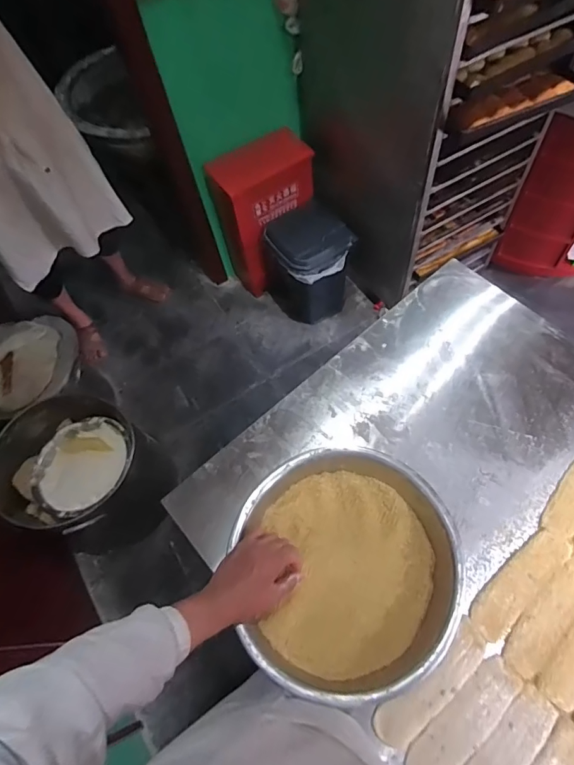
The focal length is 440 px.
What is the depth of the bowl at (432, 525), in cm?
65.6
